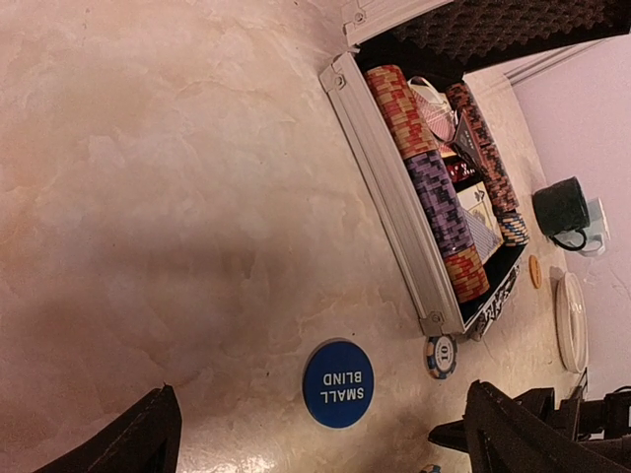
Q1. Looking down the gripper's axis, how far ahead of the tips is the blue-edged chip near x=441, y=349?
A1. Around 116 millimetres

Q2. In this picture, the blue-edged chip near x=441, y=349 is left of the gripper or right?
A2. Right

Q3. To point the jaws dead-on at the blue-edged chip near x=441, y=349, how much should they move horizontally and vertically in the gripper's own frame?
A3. Right by 92 millimetres, down by 93 millimetres

